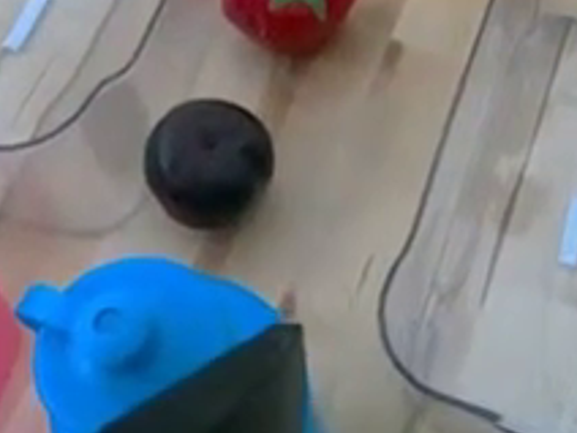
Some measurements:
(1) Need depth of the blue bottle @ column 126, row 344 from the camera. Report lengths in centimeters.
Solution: approximately 20.4 cm
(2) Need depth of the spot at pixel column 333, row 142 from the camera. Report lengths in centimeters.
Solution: approximately 43.7 cm
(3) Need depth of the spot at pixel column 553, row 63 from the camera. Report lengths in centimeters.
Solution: approximately 44.3 cm
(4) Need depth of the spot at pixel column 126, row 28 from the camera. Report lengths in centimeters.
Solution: approximately 47.5 cm
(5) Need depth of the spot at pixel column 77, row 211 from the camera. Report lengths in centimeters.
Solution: approximately 41.7 cm
